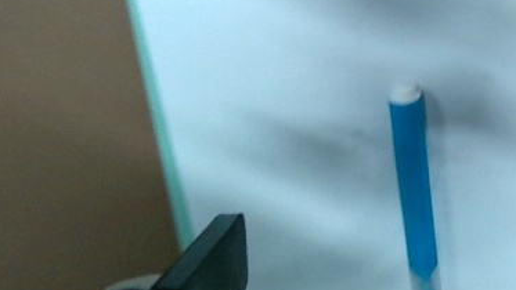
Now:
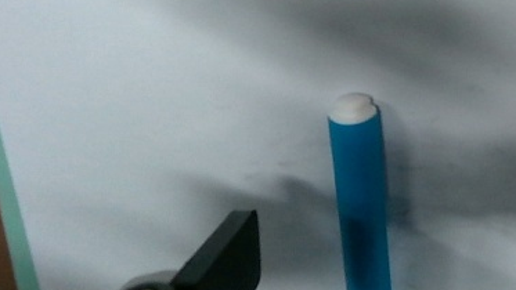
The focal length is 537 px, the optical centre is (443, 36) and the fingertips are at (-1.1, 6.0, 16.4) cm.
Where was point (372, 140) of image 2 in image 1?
[418, 115]
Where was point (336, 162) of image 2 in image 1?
[394, 130]
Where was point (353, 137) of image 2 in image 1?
[405, 113]
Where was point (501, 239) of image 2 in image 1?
[508, 164]
